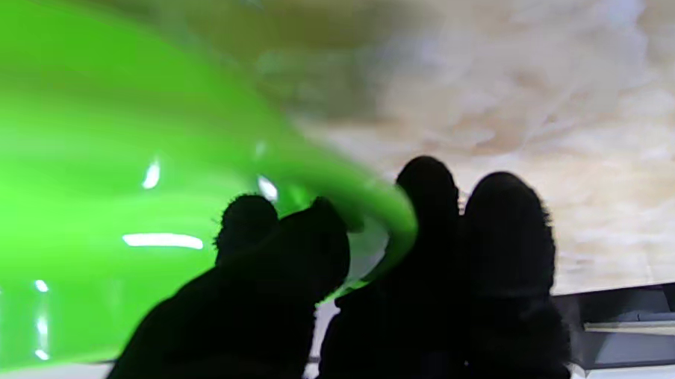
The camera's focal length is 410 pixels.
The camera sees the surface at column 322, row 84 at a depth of eleven centimetres.
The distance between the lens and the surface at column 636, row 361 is one hundred thirty centimetres.
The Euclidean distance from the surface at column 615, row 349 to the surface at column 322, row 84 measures one hundred sixty-three centimetres.
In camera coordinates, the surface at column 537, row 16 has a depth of eight centimetres.
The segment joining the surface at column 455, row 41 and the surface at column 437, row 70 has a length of one centimetre.
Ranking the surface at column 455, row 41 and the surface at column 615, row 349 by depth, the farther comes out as the surface at column 615, row 349.
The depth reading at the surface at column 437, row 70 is ten centimetres.
